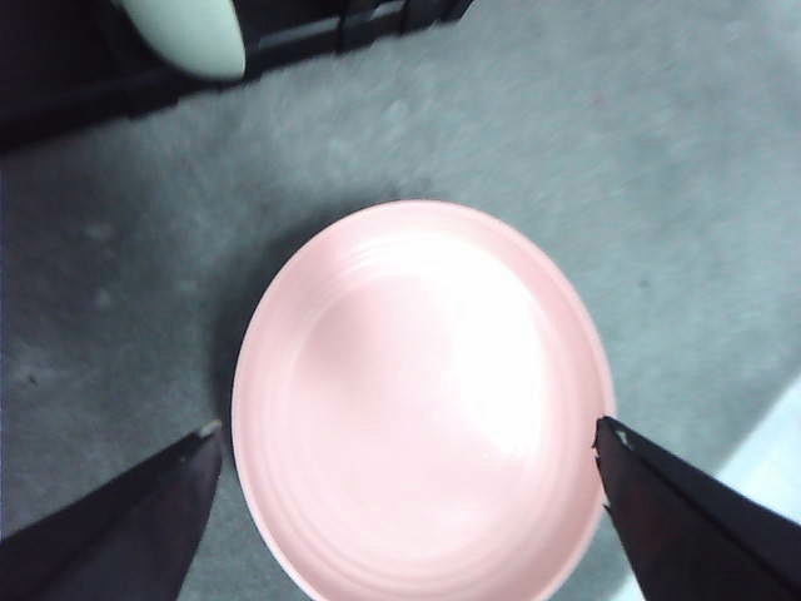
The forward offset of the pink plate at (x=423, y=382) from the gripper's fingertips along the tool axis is 15.7 cm.
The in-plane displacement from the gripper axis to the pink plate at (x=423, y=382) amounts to 0.6 cm right and 7.2 cm down.
